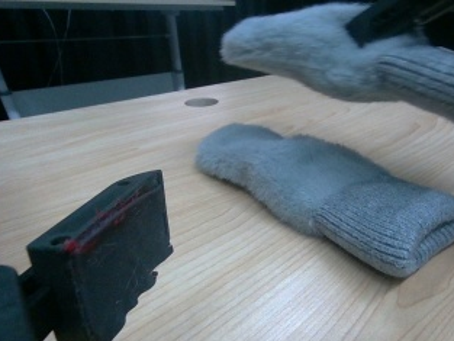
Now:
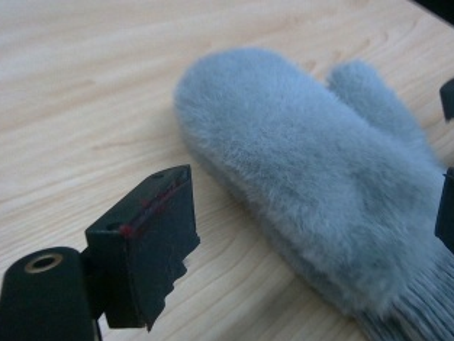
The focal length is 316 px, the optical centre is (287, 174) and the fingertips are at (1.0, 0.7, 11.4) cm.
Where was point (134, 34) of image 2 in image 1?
[166, 126]
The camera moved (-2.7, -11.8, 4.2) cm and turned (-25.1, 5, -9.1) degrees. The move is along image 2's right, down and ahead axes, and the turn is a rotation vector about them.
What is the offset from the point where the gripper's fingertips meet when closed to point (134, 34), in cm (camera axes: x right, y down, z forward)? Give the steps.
Match in image 1: (166, 126)
Lens distortion: small
Without the rotation = (166, 126) rotated by (25.1, -5, 9.1) degrees = (128, -71)
Parallax in y = -71 - 34 = -105 px
Pixels from centre = -71 - 174 = -245 px
Depth = (focal length × move down - pixels from centre × move ahead) / parallax = (316 × (-11.8) - (-245) × 4.2) / (-105) = (-3728.8 - (-1029)) / (-105) = -2699.8 / (-105) = 25.7 cm
Right of the camera ≈ -12.6 cm
Down from the camera ≈ -11.5 cm
From the fingertips = (right, down, depth) - fingertips = (-12.6, -11.5, 25.7) - (1.0, 0.7, 11.4) = (-13.6, -12.2, 14.3) cm
Between the fingers? no
